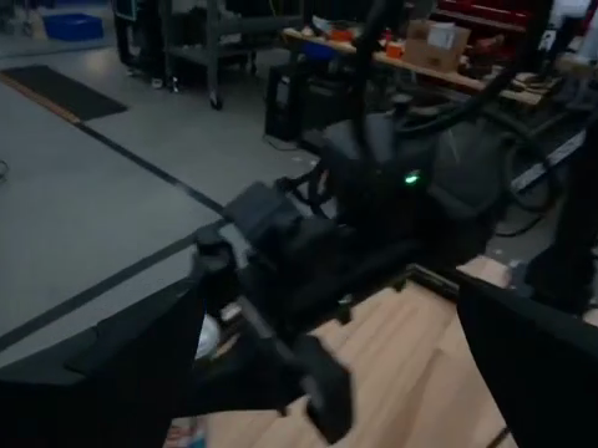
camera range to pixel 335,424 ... 21 cm
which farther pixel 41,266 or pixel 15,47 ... pixel 15,47
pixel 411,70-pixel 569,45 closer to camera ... pixel 569,45
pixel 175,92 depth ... 372 cm
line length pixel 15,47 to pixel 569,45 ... 491 cm
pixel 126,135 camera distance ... 294 cm
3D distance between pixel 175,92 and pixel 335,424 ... 393 cm
